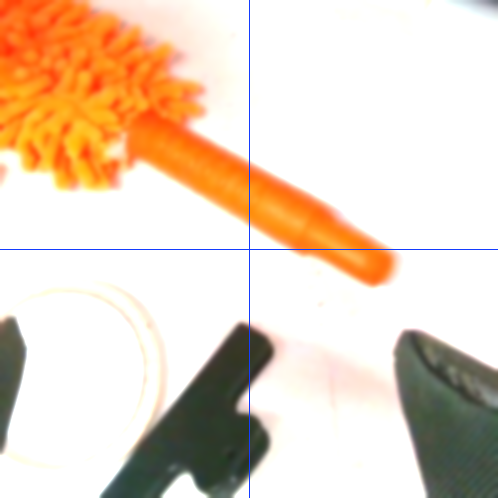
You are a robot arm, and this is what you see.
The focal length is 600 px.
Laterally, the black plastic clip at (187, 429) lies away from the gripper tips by 1.0 centimetres left.
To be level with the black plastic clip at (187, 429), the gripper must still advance 2.7 centimetres.
